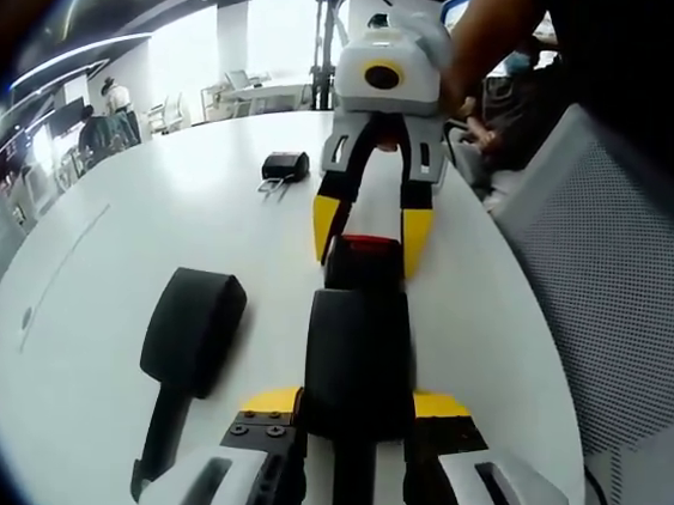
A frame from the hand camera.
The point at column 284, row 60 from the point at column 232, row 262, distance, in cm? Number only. 442.0
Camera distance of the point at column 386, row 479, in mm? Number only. 85
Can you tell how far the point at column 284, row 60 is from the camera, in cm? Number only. 319.4
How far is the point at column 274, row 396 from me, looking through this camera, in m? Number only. 0.090
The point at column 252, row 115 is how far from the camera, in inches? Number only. 72.5
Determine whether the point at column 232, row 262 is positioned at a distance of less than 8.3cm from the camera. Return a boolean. false
